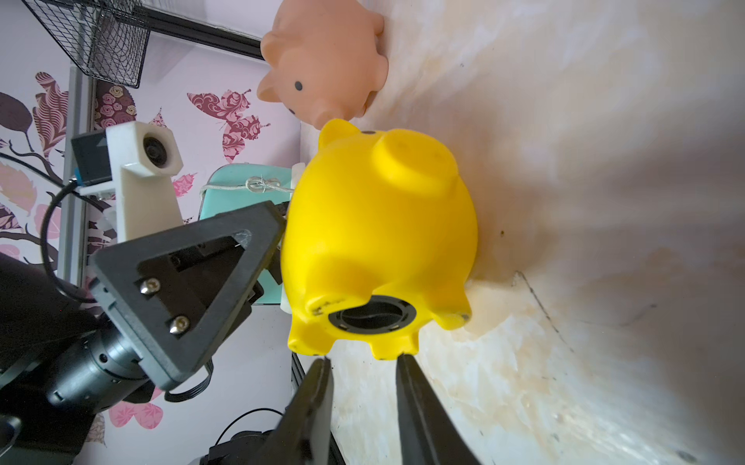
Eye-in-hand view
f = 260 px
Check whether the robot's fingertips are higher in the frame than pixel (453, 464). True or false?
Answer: True.
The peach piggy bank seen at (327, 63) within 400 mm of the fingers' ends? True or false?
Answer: True.
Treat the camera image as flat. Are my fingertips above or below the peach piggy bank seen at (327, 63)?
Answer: Below.
